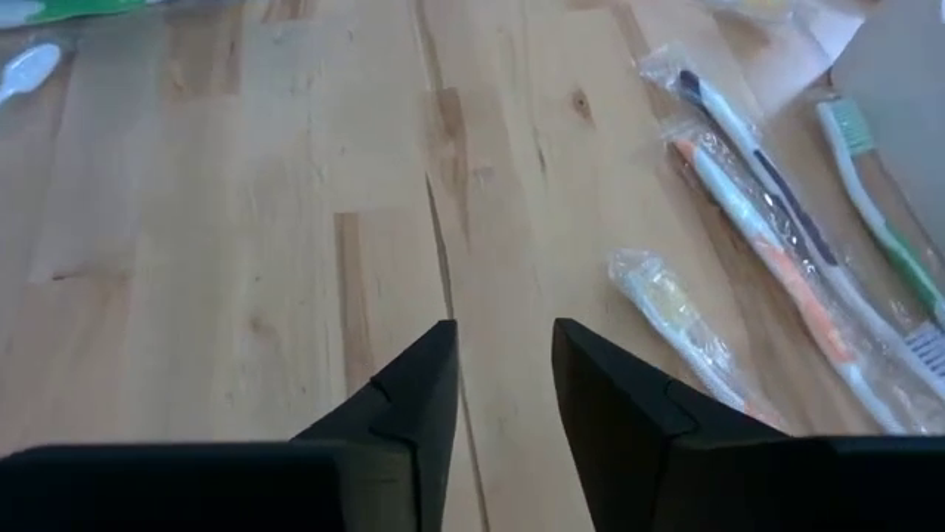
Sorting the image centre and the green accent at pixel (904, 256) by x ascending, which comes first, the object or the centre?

The centre

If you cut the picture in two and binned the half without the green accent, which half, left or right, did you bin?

Left

